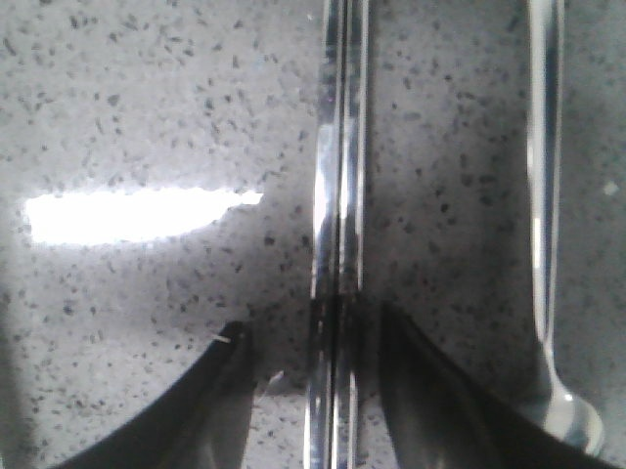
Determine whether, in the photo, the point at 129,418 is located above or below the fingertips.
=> Below
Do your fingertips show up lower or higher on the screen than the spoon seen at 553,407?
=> Higher
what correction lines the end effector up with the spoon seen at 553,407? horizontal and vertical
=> Right: 6.1 cm and down: 2.0 cm
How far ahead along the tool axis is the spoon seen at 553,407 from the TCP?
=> About 0.5 cm
